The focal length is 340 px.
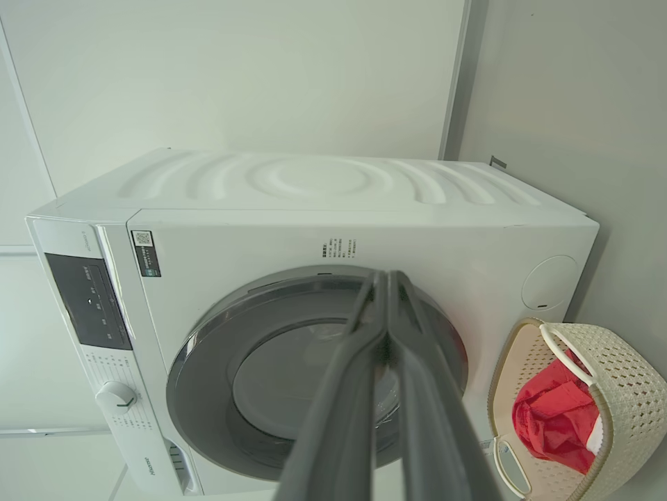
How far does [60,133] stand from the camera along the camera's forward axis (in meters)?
0.787

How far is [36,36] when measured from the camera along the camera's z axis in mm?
708

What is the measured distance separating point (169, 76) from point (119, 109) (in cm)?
13.3

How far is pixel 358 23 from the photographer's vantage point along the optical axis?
0.736m

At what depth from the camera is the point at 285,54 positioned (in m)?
0.761

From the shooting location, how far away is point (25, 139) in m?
0.779

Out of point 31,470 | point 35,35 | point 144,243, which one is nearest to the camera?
point 144,243

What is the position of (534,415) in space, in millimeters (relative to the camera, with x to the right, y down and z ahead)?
(252, 209, 402)

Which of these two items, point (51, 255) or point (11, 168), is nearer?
point (51, 255)

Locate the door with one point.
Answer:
[263,369]

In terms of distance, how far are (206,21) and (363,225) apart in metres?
0.648

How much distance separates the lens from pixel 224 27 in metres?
0.719

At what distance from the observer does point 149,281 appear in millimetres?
363

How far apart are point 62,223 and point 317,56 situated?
0.620 meters

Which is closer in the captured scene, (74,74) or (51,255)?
(51,255)

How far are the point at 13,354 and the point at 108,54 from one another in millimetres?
875

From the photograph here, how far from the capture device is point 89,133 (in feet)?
2.585

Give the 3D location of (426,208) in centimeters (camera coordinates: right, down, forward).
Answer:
(10.2, -4.6, 36.6)
